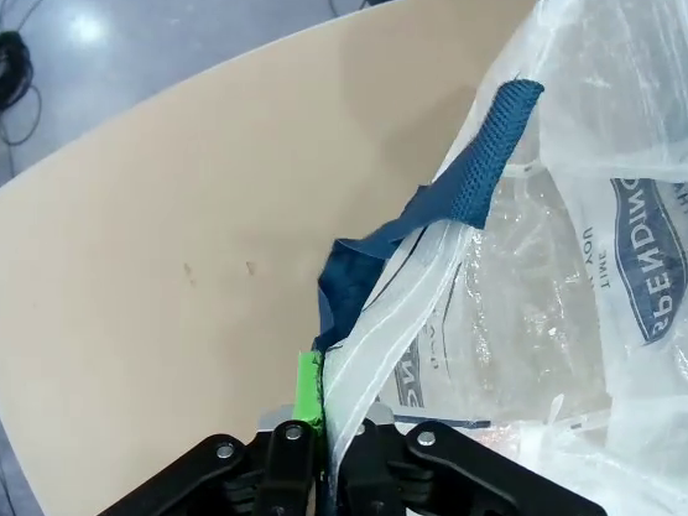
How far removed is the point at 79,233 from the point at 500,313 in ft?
1.296

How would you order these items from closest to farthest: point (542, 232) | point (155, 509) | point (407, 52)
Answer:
point (155, 509) → point (542, 232) → point (407, 52)

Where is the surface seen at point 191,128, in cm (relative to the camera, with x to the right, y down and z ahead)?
(-14.0, -12.0, 38.6)

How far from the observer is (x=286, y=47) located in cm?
38.1

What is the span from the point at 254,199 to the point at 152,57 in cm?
130.3

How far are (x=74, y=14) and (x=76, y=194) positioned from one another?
156.1 centimetres

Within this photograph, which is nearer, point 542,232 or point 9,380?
point 542,232

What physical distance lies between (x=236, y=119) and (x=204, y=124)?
1.23 inches

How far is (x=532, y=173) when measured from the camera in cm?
33.2

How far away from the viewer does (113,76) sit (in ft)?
4.466

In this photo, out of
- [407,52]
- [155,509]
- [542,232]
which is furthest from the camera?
[407,52]

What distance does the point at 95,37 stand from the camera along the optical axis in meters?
1.367

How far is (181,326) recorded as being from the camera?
38.4 cm

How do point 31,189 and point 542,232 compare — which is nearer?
point 542,232

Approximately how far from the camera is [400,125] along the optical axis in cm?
37.3

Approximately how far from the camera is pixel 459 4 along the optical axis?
0.371 m

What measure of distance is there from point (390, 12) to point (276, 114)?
0.145m

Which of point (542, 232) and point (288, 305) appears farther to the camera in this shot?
point (288, 305)

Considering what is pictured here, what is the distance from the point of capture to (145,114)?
1.278 feet

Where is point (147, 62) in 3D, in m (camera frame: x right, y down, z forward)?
(-0.676, -0.680, 1.353)

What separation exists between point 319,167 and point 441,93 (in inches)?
4.96

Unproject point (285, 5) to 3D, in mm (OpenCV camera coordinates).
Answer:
(-193, -841, 1326)

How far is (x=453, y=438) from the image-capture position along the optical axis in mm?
101
